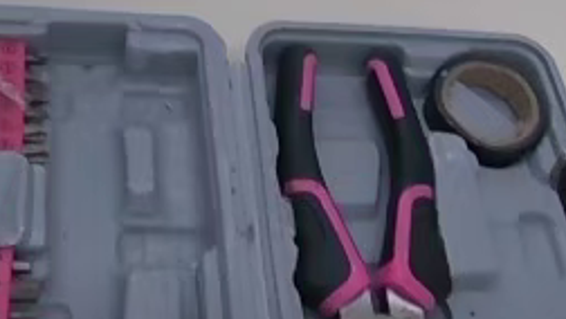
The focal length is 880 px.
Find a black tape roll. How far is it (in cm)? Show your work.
Position in the image: (493, 73)
Endpoints: (440, 69), (539, 139)
Span in the image = sqrt((539 - 440)^2 + (139 - 69)^2) = 121 px
Real span ≈ 4.2 cm
Distance from the camera = focal length * real span / span in the image = 880 * 4.2 / 121 = 30.5 cm
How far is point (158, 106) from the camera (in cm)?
29.9
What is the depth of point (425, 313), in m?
0.271
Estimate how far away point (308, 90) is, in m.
0.302
